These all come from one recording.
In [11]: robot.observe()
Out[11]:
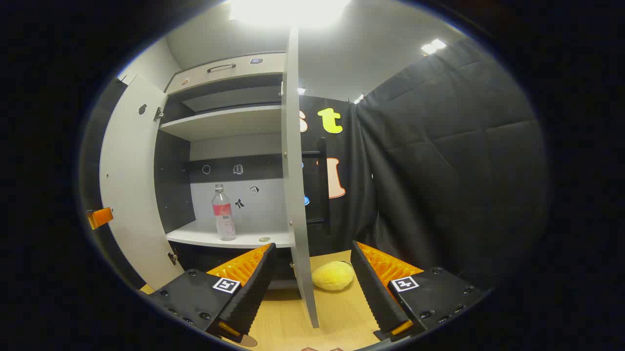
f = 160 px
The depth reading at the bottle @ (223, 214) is 33 cm.
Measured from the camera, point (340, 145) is 117 cm away.
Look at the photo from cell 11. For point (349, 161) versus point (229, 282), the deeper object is point (349, 161).
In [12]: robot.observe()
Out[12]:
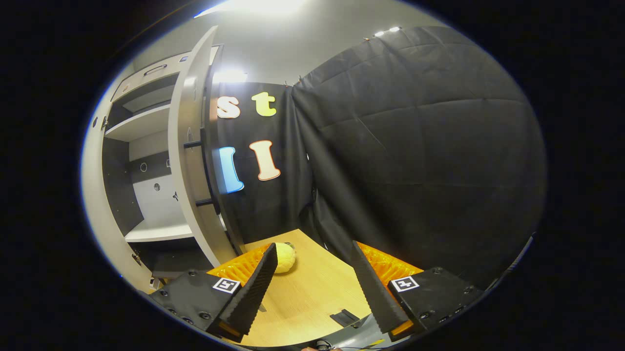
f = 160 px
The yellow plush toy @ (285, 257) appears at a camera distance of 54 cm.
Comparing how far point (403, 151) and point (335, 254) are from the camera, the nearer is point (403, 151).
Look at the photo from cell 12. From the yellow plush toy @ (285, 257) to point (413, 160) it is 67 cm.
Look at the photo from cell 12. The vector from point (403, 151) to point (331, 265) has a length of 62 cm.
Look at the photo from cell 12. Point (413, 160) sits 52 cm from the camera.
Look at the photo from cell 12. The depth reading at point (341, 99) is 76 cm.
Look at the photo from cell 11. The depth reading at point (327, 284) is 48 cm.
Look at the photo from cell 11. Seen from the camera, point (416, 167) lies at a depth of 68 cm.
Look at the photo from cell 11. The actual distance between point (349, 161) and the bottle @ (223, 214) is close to 100 cm.
